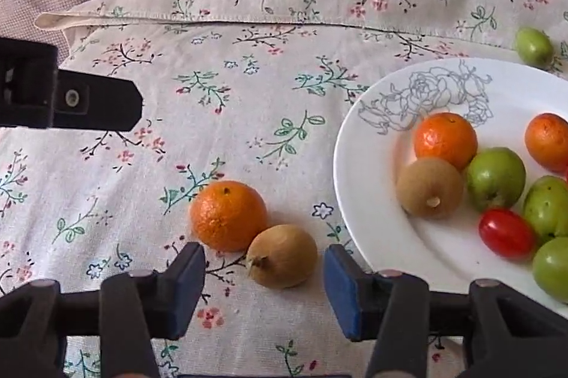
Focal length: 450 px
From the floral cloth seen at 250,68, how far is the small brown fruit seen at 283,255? about 6.5 inches
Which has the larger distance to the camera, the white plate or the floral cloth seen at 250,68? the floral cloth
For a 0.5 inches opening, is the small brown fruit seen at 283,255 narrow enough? no
